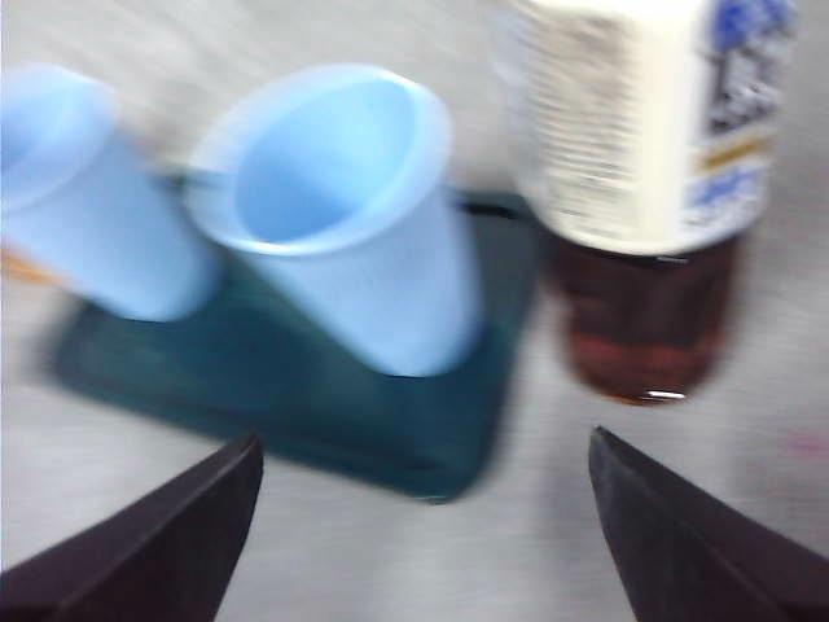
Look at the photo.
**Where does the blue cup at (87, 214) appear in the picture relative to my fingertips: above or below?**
Above.

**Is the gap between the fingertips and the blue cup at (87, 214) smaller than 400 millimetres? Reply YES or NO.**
YES.

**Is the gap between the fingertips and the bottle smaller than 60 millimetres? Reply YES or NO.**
NO.

